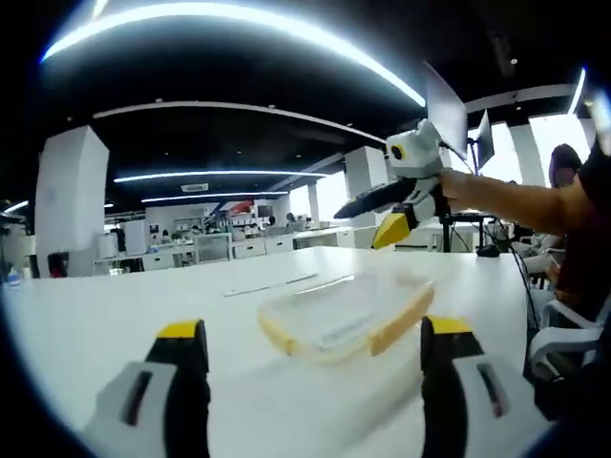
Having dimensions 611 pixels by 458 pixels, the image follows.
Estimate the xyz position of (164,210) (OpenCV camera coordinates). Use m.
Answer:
(-4.867, -0.619, 5.467)

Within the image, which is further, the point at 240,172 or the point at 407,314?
the point at 240,172

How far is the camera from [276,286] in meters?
0.556

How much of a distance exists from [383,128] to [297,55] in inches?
110.58

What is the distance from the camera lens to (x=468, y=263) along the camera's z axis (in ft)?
1.540

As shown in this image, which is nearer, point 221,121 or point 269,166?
point 221,121

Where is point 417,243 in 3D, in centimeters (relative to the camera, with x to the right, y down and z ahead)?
(277.8, 38.5, 472.3)

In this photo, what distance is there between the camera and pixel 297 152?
476.6cm

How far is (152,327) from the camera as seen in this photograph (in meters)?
0.268

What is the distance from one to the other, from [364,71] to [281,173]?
13.376ft

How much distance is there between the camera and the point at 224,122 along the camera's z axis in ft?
9.418

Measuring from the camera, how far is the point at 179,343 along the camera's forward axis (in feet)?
0.227

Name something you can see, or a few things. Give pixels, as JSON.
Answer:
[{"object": "storage box", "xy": [345, 316]}, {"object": "white desk", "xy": [115, 297]}]

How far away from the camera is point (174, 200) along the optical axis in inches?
221.55

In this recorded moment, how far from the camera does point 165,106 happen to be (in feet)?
5.897

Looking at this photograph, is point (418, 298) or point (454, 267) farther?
point (454, 267)

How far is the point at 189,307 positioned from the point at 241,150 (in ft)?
14.241

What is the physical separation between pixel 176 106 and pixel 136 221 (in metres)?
1.686
